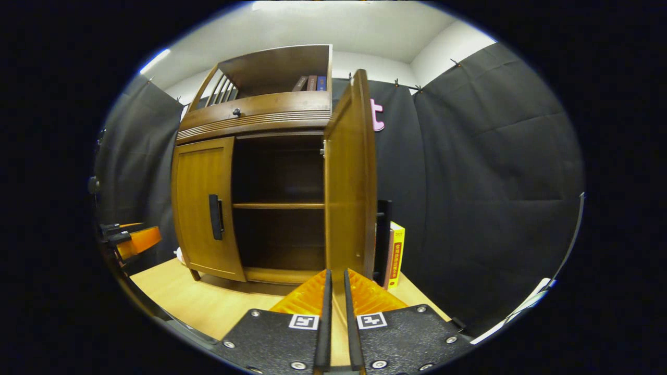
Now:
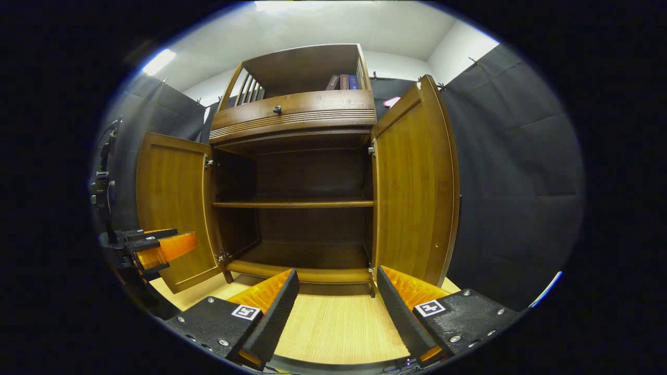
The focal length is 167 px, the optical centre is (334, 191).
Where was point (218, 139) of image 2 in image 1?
[183, 140]
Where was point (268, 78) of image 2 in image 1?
[242, 79]
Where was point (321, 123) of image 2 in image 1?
[280, 124]
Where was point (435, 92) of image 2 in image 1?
[363, 92]
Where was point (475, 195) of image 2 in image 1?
[445, 197]
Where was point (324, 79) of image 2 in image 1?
[294, 80]
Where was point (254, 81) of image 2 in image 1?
[228, 81]
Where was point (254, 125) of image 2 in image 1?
[218, 126]
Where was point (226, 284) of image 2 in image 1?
[195, 282]
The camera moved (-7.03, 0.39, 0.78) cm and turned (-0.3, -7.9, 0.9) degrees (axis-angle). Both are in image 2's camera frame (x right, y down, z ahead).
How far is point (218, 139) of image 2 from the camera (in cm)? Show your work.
Match in image 1: (183, 140)
Lens distortion: too large to triangulate
Depth by eye ≈ 43.4 cm
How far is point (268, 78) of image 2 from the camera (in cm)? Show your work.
Match in image 1: (242, 79)
Lens distortion: too large to triangulate
Depth by eye ≈ 69.3 cm
